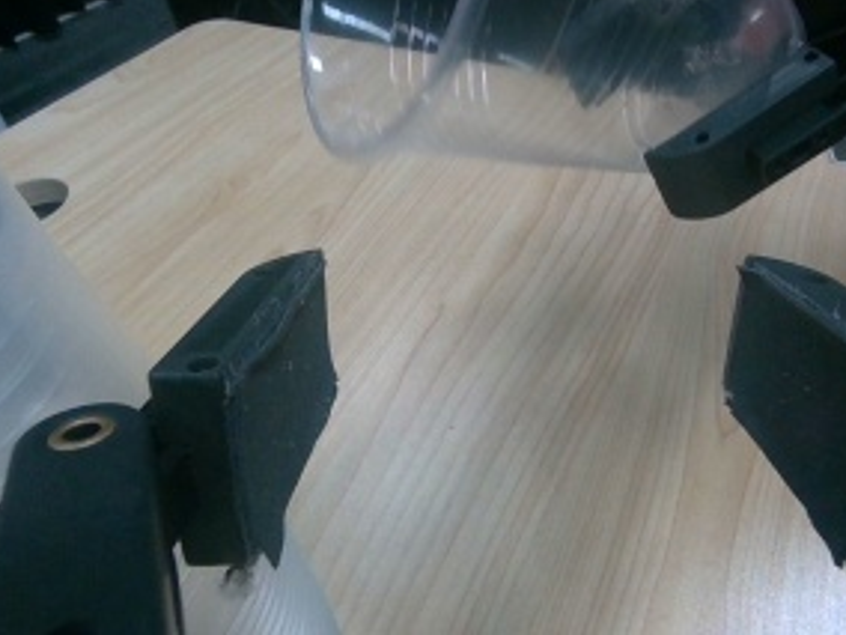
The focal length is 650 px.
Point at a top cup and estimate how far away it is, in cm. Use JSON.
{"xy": [519, 40], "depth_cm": 9.6}
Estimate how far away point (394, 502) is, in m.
0.229
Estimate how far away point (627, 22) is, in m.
0.110
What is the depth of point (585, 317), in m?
0.288
